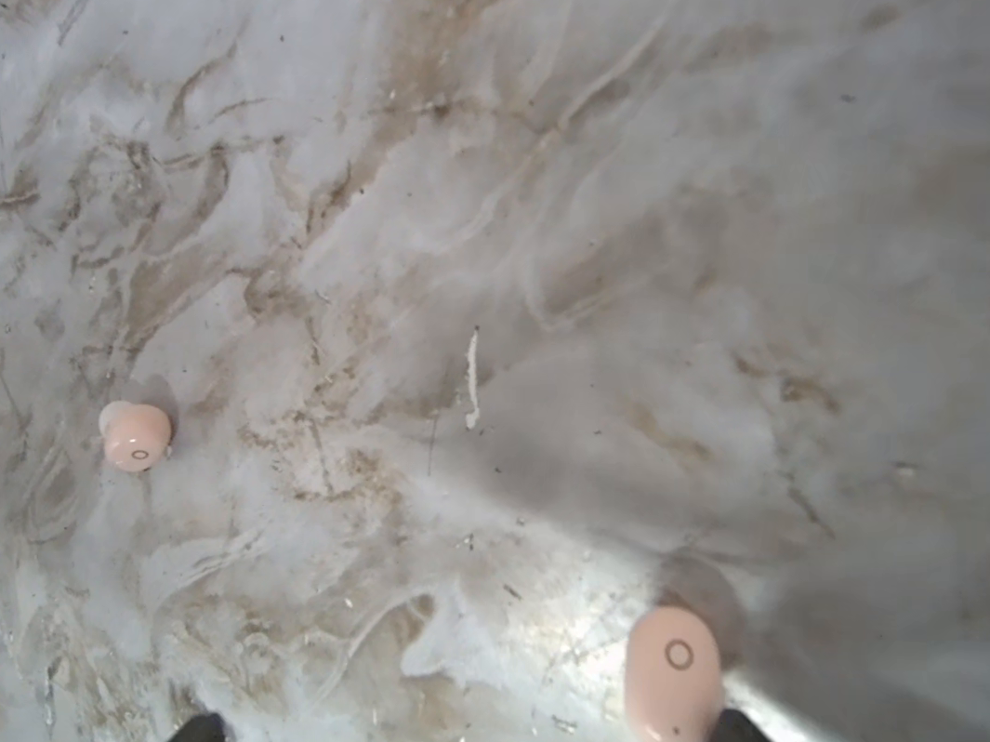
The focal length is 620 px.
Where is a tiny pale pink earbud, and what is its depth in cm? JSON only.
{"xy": [137, 428], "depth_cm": 17.7}
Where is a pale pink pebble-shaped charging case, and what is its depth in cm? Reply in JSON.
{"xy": [676, 660], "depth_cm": 10.4}
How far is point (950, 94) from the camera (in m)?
0.08
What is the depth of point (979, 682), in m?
0.09
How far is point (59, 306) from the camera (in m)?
0.21
